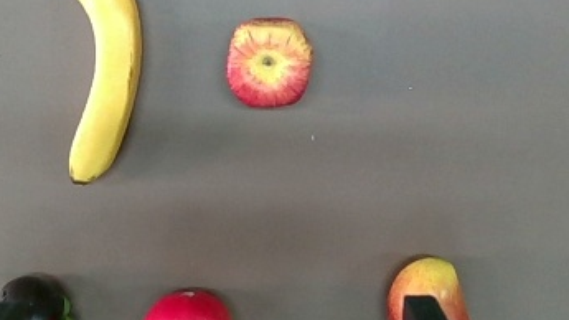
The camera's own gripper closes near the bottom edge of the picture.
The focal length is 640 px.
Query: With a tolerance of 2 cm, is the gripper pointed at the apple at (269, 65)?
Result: No.
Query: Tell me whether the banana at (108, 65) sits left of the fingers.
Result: Yes.
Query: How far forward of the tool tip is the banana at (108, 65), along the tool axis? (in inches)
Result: 12.9
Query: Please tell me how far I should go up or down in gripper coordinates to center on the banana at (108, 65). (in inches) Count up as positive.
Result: 1.5
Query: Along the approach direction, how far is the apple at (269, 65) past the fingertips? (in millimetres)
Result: 301
